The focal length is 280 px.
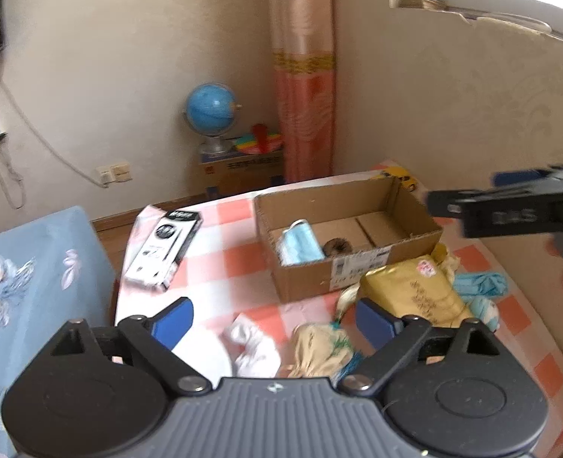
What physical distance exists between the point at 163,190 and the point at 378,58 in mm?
1116

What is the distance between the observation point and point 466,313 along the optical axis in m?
0.235

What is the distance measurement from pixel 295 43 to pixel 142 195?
1.008 metres

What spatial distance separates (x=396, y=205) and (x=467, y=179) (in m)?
0.151

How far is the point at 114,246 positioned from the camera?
1.218 m

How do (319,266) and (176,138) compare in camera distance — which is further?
(176,138)

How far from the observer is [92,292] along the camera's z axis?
0.686 m

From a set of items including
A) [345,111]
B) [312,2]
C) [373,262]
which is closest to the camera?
[373,262]

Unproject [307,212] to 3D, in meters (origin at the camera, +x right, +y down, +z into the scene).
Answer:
(0.039, -0.025, 0.416)

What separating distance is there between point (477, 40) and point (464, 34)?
31 mm

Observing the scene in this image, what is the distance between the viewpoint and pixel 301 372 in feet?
0.763

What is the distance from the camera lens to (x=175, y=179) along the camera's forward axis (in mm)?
1269

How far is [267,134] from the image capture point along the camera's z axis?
3.789ft

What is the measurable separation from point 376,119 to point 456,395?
28.00 inches

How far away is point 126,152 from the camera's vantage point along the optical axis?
43.77 inches

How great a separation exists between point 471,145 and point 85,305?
3.229 ft

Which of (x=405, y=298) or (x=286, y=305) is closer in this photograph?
(x=405, y=298)

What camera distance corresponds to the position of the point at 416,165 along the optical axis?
545 mm

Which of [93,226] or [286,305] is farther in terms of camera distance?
[93,226]

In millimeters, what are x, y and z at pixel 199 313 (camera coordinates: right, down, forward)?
(-102, 104, 327)

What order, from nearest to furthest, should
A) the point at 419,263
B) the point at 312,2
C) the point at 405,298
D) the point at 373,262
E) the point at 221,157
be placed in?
1. the point at 405,298
2. the point at 419,263
3. the point at 373,262
4. the point at 312,2
5. the point at 221,157

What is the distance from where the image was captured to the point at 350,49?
657mm

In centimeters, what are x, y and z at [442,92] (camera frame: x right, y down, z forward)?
(29.6, -25.2, 40.7)
